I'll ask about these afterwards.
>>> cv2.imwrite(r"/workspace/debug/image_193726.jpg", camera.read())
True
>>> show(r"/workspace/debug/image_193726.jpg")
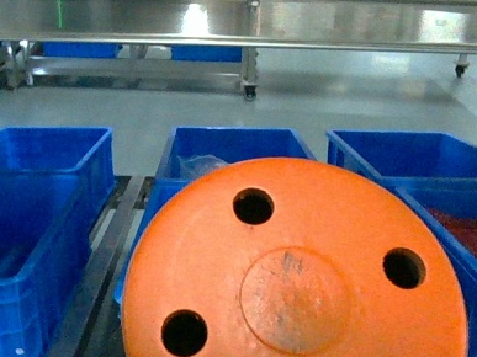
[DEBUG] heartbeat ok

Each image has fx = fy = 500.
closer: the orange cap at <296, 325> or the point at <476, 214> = orange cap at <296, 325>
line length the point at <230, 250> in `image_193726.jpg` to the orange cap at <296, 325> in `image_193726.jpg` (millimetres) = 13
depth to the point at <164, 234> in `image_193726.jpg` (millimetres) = 68
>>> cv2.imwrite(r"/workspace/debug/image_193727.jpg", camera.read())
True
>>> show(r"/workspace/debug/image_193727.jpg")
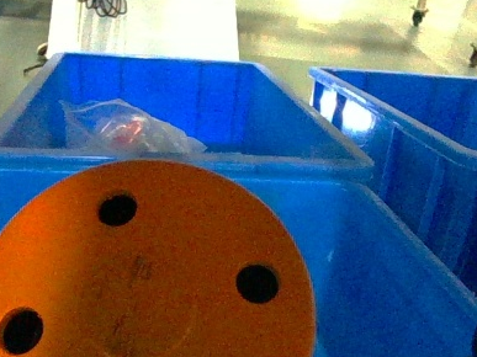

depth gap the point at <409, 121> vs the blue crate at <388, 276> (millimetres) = 230
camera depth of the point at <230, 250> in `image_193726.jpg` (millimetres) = 67
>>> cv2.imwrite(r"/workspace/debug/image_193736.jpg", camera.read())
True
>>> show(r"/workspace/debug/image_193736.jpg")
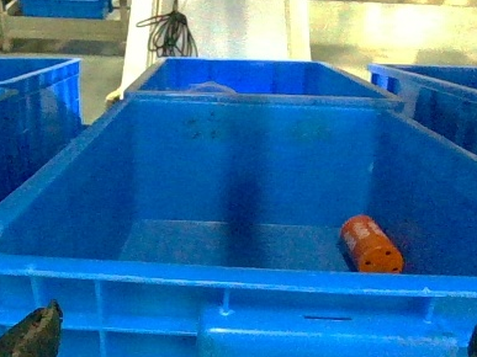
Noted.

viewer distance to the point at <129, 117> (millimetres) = 567
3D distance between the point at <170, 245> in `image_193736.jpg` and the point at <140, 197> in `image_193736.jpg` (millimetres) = 84
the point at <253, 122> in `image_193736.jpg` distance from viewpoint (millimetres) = 602
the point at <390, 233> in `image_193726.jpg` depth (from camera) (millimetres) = 70
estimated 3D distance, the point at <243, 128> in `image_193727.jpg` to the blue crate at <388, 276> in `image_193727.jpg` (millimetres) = 566
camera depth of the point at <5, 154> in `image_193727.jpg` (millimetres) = 386
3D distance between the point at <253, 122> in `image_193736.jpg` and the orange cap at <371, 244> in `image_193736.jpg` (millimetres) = 200
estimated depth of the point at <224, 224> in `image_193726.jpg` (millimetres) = 67
